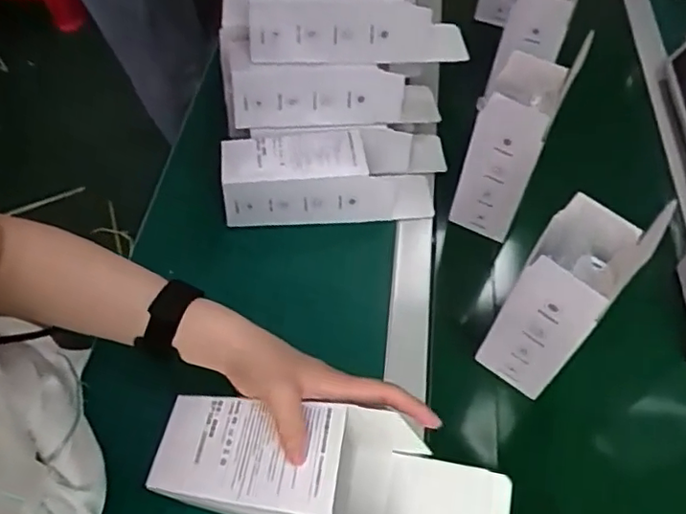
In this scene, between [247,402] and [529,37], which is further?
[529,37]

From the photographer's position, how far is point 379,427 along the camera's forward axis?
43.9 centimetres

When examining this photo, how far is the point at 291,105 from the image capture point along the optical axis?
2.246 feet

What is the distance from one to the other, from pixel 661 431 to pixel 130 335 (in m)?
0.720

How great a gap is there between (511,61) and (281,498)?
485 mm

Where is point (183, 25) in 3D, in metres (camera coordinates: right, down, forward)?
(-0.338, -0.492, 1.285)

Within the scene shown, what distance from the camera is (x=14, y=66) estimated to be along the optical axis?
1.995 m

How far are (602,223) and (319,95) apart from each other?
1.133 ft

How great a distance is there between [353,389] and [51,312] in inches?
8.93

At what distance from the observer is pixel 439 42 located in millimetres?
683

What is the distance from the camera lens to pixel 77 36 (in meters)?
2.026

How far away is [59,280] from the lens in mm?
426

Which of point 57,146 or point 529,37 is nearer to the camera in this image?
point 529,37

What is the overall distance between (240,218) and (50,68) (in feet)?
5.527

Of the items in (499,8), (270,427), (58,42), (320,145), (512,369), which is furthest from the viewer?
(58,42)

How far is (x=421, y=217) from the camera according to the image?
720mm

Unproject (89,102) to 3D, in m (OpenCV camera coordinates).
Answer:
(-0.863, -0.525, 2.065)

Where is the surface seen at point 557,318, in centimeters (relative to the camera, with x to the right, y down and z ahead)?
(17.6, 5.0, 49.5)

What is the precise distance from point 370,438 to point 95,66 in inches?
76.94

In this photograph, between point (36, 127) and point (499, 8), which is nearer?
point (499, 8)

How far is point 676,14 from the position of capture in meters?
1.088

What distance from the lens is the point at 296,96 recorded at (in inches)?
26.79

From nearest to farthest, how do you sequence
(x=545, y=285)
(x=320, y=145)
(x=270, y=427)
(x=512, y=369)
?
(x=270, y=427) < (x=545, y=285) < (x=512, y=369) < (x=320, y=145)
